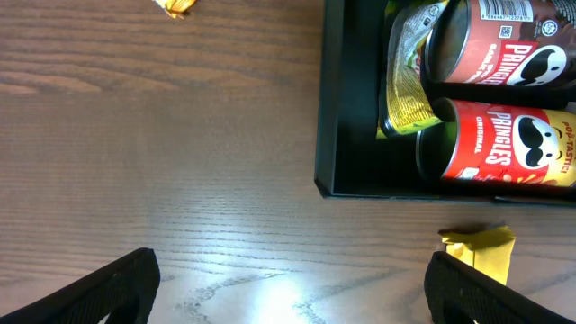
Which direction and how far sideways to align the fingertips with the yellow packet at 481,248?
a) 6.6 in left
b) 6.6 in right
b)
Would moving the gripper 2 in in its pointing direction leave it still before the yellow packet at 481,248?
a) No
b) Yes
b)
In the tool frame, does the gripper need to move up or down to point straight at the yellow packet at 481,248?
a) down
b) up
a)
